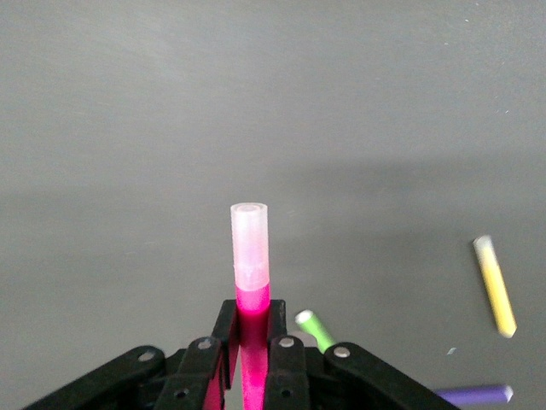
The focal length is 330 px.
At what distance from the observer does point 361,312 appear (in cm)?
38.8

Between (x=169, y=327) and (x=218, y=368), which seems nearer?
(x=218, y=368)

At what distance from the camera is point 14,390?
1.440 feet

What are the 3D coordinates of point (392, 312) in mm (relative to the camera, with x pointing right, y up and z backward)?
(137, -122, -387)

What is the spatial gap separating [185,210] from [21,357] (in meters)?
0.304

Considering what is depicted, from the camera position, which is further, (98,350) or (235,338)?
(98,350)

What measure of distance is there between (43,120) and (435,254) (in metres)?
0.435

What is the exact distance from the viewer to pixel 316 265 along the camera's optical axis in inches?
14.62

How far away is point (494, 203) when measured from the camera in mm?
345

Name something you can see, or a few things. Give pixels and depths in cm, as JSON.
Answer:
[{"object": "pink marker", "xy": [251, 255], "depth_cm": 13.8}]

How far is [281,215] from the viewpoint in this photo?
355 mm

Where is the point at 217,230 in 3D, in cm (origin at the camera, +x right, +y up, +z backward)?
(-6.3, -2.3, -36.2)

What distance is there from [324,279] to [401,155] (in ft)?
0.518

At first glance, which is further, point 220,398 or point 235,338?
point 235,338

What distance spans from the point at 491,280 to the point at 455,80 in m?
0.219

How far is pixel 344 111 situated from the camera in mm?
322

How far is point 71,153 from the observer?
34.0 centimetres

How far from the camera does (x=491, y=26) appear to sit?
11.68 inches
